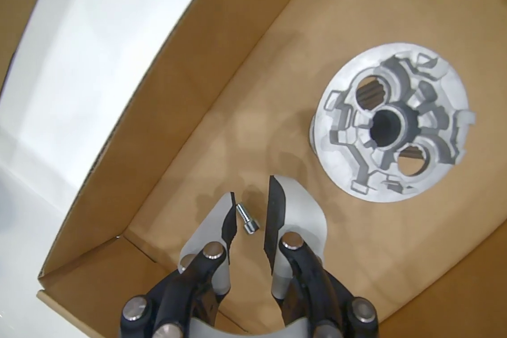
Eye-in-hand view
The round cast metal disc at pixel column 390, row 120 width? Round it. 6 centimeters
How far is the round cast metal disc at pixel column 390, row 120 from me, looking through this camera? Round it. 8 centimeters
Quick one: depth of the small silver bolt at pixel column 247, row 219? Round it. 15 centimeters
